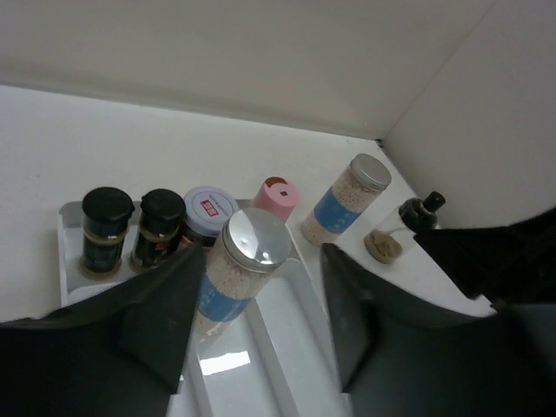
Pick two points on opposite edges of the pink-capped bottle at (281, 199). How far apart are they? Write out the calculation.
Physical size ≈ 4.4 cm
Opposite edges: (261, 188), (294, 207)
Size in the image = √((294 − 261)² + (207 − 188)²) = 38 px
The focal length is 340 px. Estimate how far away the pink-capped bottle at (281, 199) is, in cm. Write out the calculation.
Depth = focal length × physical size / size in the image = 340 × 4.4 / 38 = 39.4 cm
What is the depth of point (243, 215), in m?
0.28
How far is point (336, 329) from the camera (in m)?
0.11
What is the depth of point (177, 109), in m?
0.64
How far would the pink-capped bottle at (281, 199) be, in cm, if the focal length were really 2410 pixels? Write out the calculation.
Depth = focal length × physical size / size in the image = 2410 × 4.4 / 38 = 279.1 cm
